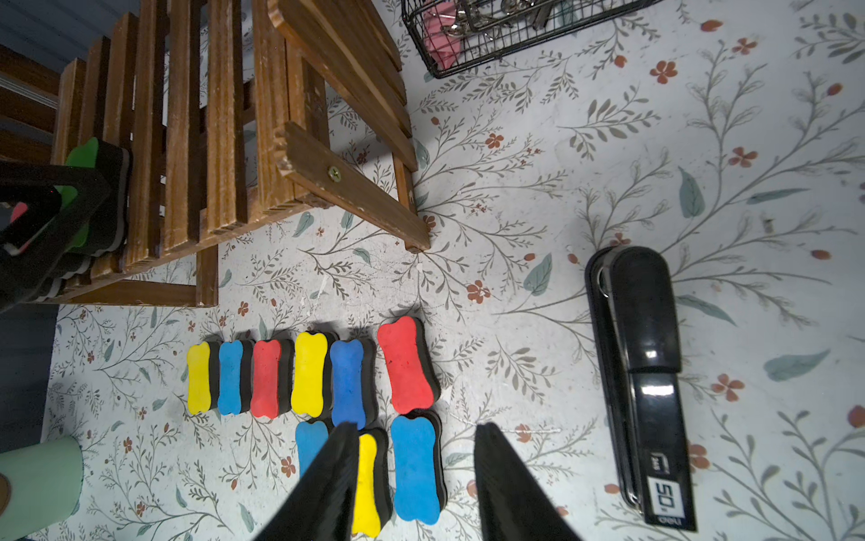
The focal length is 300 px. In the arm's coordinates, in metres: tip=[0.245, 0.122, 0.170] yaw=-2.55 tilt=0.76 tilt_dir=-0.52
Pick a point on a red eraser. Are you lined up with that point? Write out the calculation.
Red eraser: pixel (416, 389)
Going straight down, the gripper lands at: (500, 373)
Offset right in the picture ≈ -0.066 m
Offset up in the picture ≈ -0.012 m
Picture right, in the arm's axes = (cos(yaw), sin(yaw)) = (cos(-2.55), sin(-2.55)) = (-0.830, -0.558)
Picture up, in the arm's axes = (-sin(yaw), cos(yaw)) = (0.558, -0.830)
Move = offset right × picture right + offset up × picture up = -0.066 × (-0.830, -0.558) + (-0.012) × (0.558, -0.830) = (0.048, 0.047) m
New position = tip + move = (0.245, 0.122) + (0.048, 0.047) = (0.293, 0.169) m
Length of the move = √(0.048² + 0.047²) = 0.067 m
Lined up (within 0.02 m)? 0.067 ≥ 0.02, so no
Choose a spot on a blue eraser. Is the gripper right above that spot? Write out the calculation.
Blue eraser: pixel (352, 355)
Going straight down, the gripper lands at: (500, 373)
Offset right in the picture ≈ -0.128 m
Offset up in the picture ≈ 0.011 m
Picture right, in the arm's axes = (cos(yaw), sin(yaw)) = (cos(-2.55), sin(-2.55)) = (-0.830, -0.558)
Picture up, in the arm's axes = (-sin(yaw), cos(yaw)) = (0.558, -0.830)
Move = offset right × picture right + offset up × picture up = -0.128 × (-0.830, -0.558) + 0.011 × (0.558, -0.830) = (0.112, 0.062) m
New position = tip + move = (0.245, 0.122) + (0.112, 0.062) = (0.357, 0.184) m
Length of the move = √(0.112² + 0.062²) = 0.128 m
Lined up (within 0.02 m)? 0.128 ≥ 0.02, so no
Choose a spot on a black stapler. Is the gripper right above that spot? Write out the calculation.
Black stapler: pixel (632, 303)
Going straight down, the gripper lands at: (500, 373)
Offset right in the picture ≈ 0.082 m
Offset up in the picture ≈ 0.046 m
Picture right, in the arm's axes = (cos(yaw), sin(yaw)) = (cos(-2.55), sin(-2.55)) = (-0.830, -0.558)
Picture up, in the arm's axes = (-sin(yaw), cos(yaw)) = (0.558, -0.830)
Move = offset right × picture right + offset up × picture up = 0.082 × (-0.830, -0.558) + 0.046 × (0.558, -0.830) = (-0.042, -0.084) m
New position = tip + move = (0.245, 0.122) + (-0.042, -0.084) = (0.203, 0.038) m
Length of the move = √((-0.042)² + (-0.084)²) = 0.094 m
Lined up (within 0.02 m)? 0.094 ≥ 0.02, so no
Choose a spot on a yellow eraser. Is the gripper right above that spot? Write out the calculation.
Yellow eraser: pixel (311, 389)
Going straight down, the gripper lands at: (500, 373)
Offset right in the picture ≈ -0.175 m
Offset up in the picture ≈ -0.021 m
Picture right, in the arm's axes = (cos(yaw), sin(yaw)) = (cos(-2.55), sin(-2.55)) = (-0.830, -0.558)
Picture up, in the arm's axes = (-sin(yaw), cos(yaw)) = (0.558, -0.830)
Move = offset right × picture right + offset up × picture up = -0.175 × (-0.830, -0.558) + (-0.021) × (0.558, -0.830) = (0.134, 0.115) m
New position = tip + move = (0.245, 0.122) + (0.134, 0.115) = (0.379, 0.237) m
Length of the move = √(0.134² + 0.115²) = 0.177 m
Lined up (within 0.02 m)? 0.177 ≥ 0.02, so no
